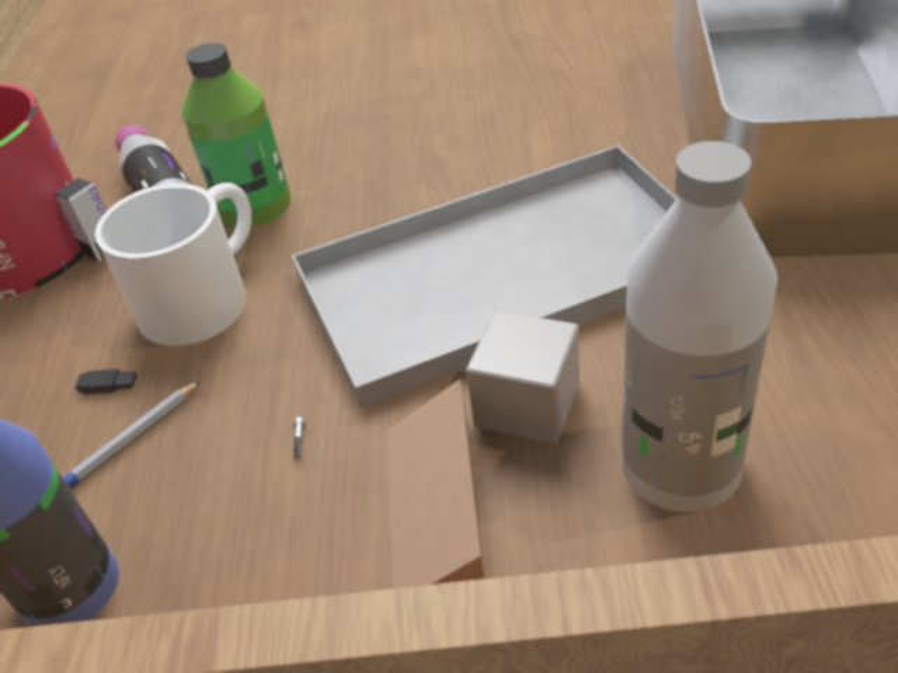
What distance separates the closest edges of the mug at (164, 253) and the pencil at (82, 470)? 0.044 meters
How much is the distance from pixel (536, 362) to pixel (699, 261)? 0.147 meters
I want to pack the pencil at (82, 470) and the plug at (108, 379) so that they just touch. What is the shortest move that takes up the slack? 0.032 meters
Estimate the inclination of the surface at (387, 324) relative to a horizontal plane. 0°
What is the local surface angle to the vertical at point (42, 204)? 0°
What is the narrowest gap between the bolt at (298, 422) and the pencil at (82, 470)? 0.079 meters
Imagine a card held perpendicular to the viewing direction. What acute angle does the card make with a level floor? 46°
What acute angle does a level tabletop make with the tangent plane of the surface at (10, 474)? 65°
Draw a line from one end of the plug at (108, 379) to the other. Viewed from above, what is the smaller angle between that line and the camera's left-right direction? 1°
